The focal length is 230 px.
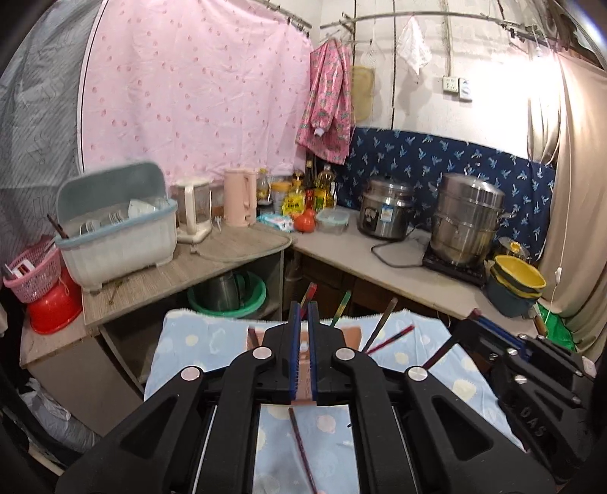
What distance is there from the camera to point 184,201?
0.74 meters

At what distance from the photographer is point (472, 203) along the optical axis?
2.083ft

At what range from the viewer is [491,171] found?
0.80m

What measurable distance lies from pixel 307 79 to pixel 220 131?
0.67 metres

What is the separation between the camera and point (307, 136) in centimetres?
115.4

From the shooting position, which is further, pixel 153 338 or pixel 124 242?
pixel 153 338

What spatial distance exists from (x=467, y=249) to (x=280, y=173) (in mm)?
1029

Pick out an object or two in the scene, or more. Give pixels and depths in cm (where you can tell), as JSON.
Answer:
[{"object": "dark red chopstick", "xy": [301, 448]}, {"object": "pink utensil holder", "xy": [351, 333], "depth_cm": 37.5}]

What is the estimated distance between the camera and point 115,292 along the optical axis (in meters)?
0.49

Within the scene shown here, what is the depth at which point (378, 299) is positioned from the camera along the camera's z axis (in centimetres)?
84.3

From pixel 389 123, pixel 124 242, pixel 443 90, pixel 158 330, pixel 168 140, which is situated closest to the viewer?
pixel 124 242

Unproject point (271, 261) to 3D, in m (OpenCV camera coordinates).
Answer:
(-0.144, 0.062, 1.009)

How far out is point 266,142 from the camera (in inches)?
44.91

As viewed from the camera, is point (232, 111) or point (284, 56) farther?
point (284, 56)

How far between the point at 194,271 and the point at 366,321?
512 millimetres

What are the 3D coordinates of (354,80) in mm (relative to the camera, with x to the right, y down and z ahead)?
(320, -1047, 1181)

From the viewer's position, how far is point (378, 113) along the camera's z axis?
3.893ft

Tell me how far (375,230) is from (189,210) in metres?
0.78
